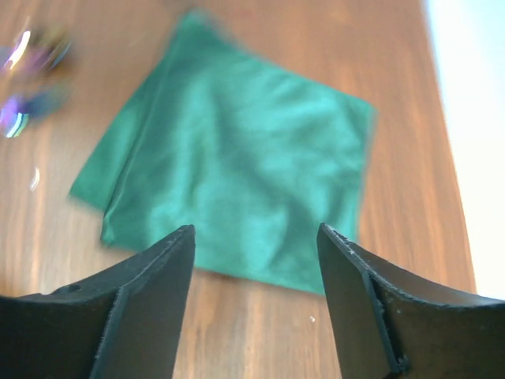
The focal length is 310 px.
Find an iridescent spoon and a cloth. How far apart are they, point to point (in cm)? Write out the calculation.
Iridescent spoon: pixel (21, 110), depth ≈ 27.9 cm
Cloth: pixel (233, 146), depth ≈ 32.6 cm
Gap in the image plane ≈ 19.2 cm
Depth gap = 32.6 - 27.9 = 4.7 cm
Total distance = sqrt(gap in the image plane^2 + depth gap^2) = sqrt(19.2^2 + 4.7^2) = 19.8 cm
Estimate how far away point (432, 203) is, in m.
0.379
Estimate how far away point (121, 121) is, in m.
0.300
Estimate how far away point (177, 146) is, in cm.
30.8
